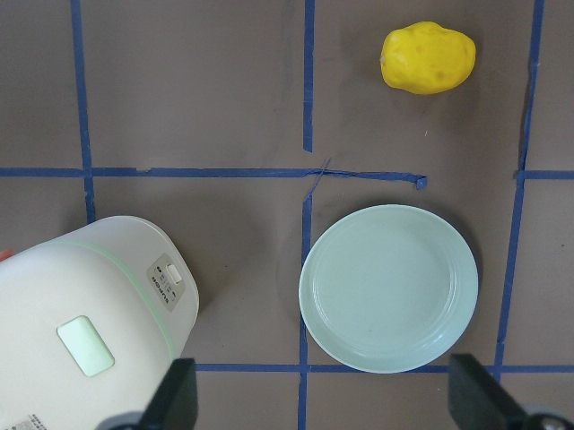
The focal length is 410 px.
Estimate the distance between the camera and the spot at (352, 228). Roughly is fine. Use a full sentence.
From the viewpoint of this photo, the spot at (352, 228) is 458 millimeters away.
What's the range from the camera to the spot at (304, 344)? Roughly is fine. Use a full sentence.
From the viewpoint of this photo, the spot at (304, 344) is 503 millimeters away.
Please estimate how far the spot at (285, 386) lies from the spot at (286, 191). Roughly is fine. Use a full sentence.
Going straight from the spot at (285, 386) to the spot at (286, 191) covers 245 millimeters.
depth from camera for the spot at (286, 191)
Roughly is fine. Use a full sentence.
From the lens, the spot at (286, 191) is about 466 millimeters away.
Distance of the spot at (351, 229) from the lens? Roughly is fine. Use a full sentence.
The distance from the camera to the spot at (351, 229) is 458 millimeters.
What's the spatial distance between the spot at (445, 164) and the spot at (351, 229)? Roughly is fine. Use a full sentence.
Going straight from the spot at (445, 164) to the spot at (351, 229) covers 127 millimeters.
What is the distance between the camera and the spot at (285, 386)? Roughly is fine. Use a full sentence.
The picture puts the spot at (285, 386) at a depth of 514 millimeters.
